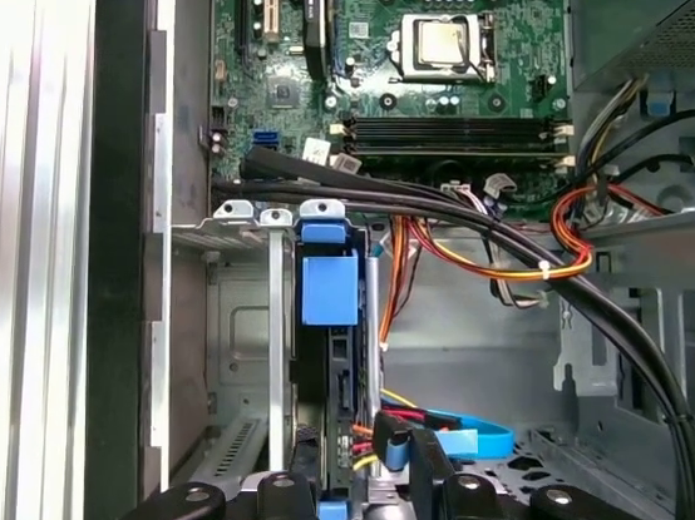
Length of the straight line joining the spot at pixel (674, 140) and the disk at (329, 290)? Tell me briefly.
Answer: Estimated: 305 mm.
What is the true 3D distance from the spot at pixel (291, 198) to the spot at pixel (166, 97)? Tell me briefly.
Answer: Around 95 mm.
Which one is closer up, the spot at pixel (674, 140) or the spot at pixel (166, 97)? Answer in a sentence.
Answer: The spot at pixel (166, 97) sits closer.
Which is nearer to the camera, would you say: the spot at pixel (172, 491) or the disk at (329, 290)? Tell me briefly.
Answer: Should be the spot at pixel (172, 491).
